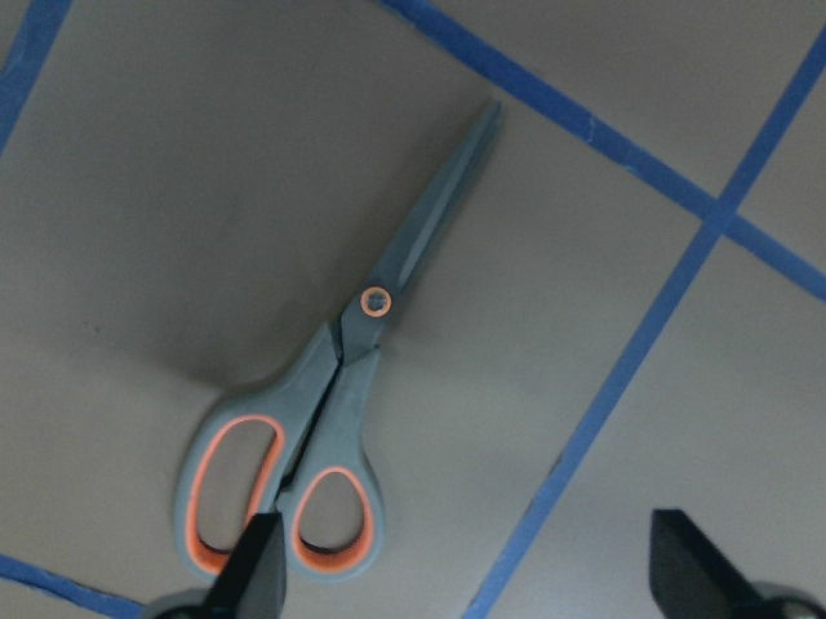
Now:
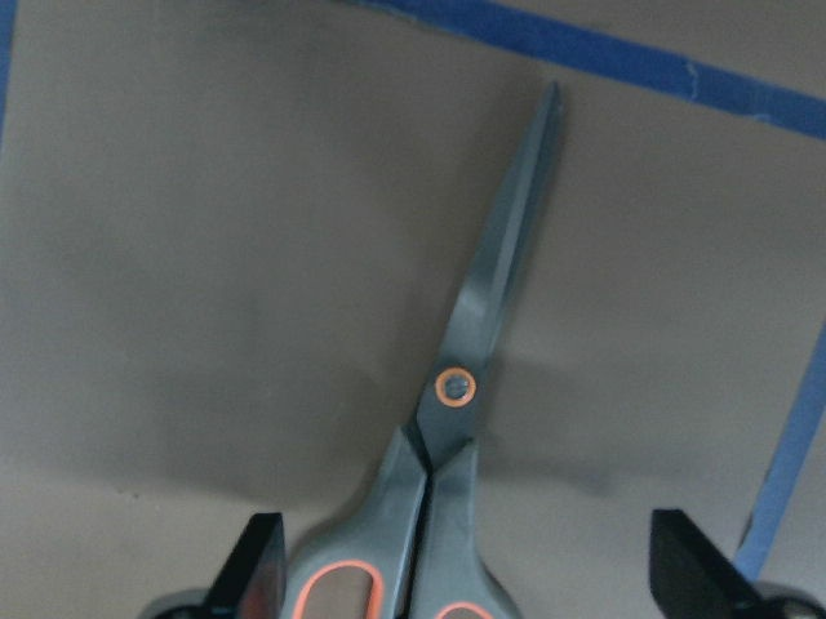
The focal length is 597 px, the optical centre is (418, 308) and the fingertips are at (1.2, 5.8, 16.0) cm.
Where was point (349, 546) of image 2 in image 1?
[265, 404]
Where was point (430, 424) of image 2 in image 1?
[350, 326]
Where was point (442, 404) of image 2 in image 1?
[363, 312]
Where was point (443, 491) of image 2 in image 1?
[347, 378]
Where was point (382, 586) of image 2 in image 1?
[283, 440]
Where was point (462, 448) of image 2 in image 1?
[369, 350]
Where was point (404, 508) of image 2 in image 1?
[315, 384]
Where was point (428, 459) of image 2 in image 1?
[342, 352]
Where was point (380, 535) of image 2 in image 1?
[291, 401]
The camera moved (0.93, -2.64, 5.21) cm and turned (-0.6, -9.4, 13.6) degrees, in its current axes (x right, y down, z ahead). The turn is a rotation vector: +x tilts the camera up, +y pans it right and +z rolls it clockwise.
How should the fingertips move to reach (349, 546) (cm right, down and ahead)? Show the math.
Match in image 1: (265, 404)
Lens distortion: small
With the camera's turn undone = (265, 404) rotated by (0.6, 9.4, -13.6) degrees = (390, 416)
Shift in y = 416 − 546 = -130 px
Pixels from centre = 416 − 308 = 108 px
Depth = (focal length × move down − pixels from centre × move ahead) ÷ shift = (597 × (-2.64) − 108 × 5.21) ÷ (-130) = (-1576.08 − 562.68) ÷ (-130) = -2138.76 ÷ (-130) = 16.5 cm
Right of the camera = (x − centre x) × depth ÷ focal length = (349 − 418) × 16.5 ÷ 597 = -1.9 cm
Down from the camera = (y − centre y) × depth ÷ focal length = (546 − 308) × 16.5 ÷ 597 = 6.6 cm
Offset = (right, down, depth) − fingertips = (-1.9, 6.6, 16.5) − (1.2, 5.8, 16.0) = (-3.1, 0.8, 0.5) cm
Between the fingers? maybe
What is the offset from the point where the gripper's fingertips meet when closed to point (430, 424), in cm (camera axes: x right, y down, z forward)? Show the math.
Match in image 1: (350, 326)
Lens distortion: small
With the camera's turn undone = (350, 326) rotated by (0.6, 9.4, -13.6) degrees = (453, 324)
Shift in y = 324 − 424 = -100 px
Pixels from centre = 324 − 308 = 16 px
Depth = (focal length × move down − pixels from centre × move ahead) ÷ shift = (597 × (-2.64) − 16 × 5.21) ÷ (-100) = (-1576.08 − 83.36) ÷ (-100) = -1659.44 ÷ (-100) = 16.6 cm
Right of the camera = (x − centre x) × depth ÷ focal length = (430 − 418) × 16.6 ÷ 597 = 0.3 cm
Down from the camera = (y − centre y) × depth ÷ focal length = (424 − 308) × 16.6 ÷ 597 = 3.2 cm
Offset = (right, down, depth) − fingertips = (0.3, 3.2, 16.6) − (1.2, 5.8, 16.0) = (-0.9, -2.6, 0.6) cm
Between the fingers? no
